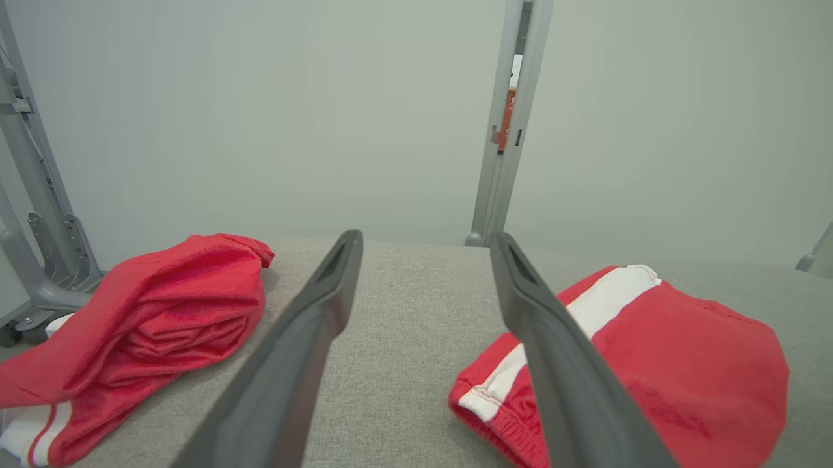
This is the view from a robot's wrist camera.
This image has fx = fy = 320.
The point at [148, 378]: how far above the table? 2.0 cm
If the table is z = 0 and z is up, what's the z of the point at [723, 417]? 2.3 cm
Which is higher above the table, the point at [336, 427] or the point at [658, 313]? the point at [658, 313]
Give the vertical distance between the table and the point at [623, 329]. 2.4 cm
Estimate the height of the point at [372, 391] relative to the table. 0.0 cm
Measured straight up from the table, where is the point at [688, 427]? 1.6 cm
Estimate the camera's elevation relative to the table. 21.9 cm
